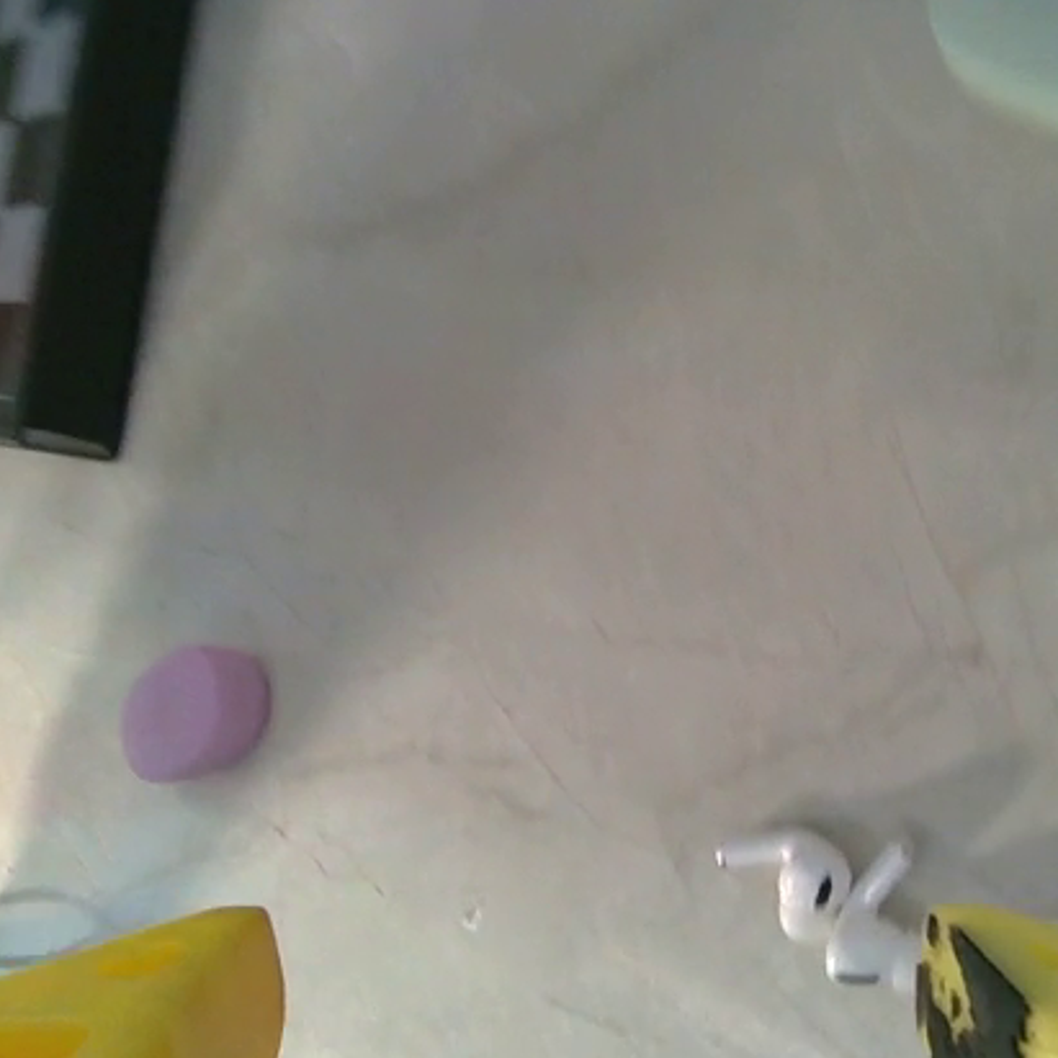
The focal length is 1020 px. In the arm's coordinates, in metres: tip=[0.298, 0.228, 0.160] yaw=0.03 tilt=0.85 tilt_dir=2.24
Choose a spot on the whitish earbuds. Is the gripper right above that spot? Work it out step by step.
Whitish earbuds: at (837, 894)
Going straight down, the gripper lands at: (988, 850)
Gap right in the picture ≈ -0.032 m
Gap up in the picture ≈ -0.010 m
Picture right, in the arm's axes = (cos(yaw), sin(yaw)) = (cos(0.03), sin(0.03)) = (1.000, 0.030)
Picture up, in the arm's axes = (-sin(yaw), cos(yaw)) = (-0.030, 1.000)
Move = gap right * picture right + gap up * picture up = -0.032 * (1.000, 0.030) + (-0.010) * (-0.030, 1.000) = (-0.032, -0.011) m
Goal = tip + move = (0.298, 0.228) + (-0.032, -0.011) = (0.266, 0.217) m
Length of the move = sqrt((-0.032)^2 + (-0.011)^2) = 0.034 m
Lined up (within 0.02 m)? 0.034 >= 0.02, so no
